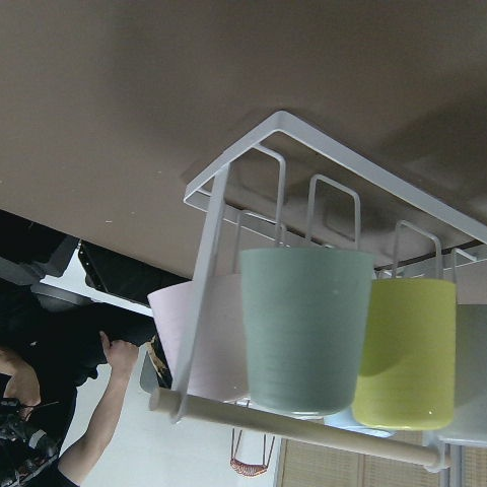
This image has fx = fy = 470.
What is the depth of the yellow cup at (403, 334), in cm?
26.0
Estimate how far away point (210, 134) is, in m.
0.311
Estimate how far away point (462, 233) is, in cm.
36.3
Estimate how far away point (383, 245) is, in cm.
41.1
